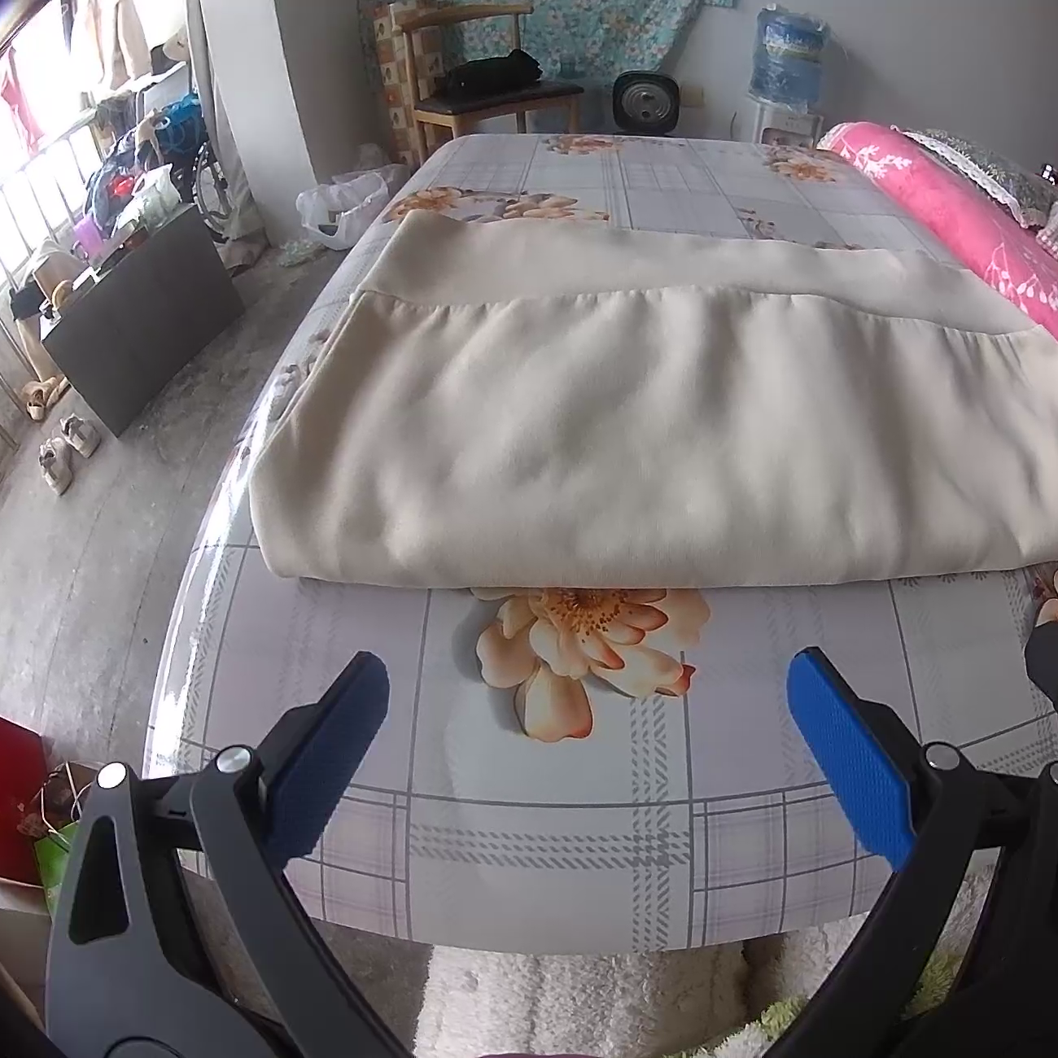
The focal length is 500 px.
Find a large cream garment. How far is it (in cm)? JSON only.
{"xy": [525, 402], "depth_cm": 21.0}
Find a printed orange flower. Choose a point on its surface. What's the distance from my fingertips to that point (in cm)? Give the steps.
Where the fingertips would meet: at (588, 649), depth ≈ 13.1 cm
Printed orange flower: at (547, 637), depth ≈ 18.6 cm
Forward = object depth - fingertip depth = 18.6 - 13.1 = 5.5 cm
Right of the fingertips ≈ -1.6 cm
Down from the fingertips ≈ 1.0 cm
Straight-line distance = √(forward² + right² + down²) = √(5.5² + (-1.6)² + 1.0²) = 5.8 cm
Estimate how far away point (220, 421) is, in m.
0.909
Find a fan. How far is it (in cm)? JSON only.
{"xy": [647, 101], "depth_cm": 129.3}
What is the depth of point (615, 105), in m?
1.319
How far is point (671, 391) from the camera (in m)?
0.207
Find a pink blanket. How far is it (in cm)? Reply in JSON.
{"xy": [886, 159], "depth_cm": 50.5}
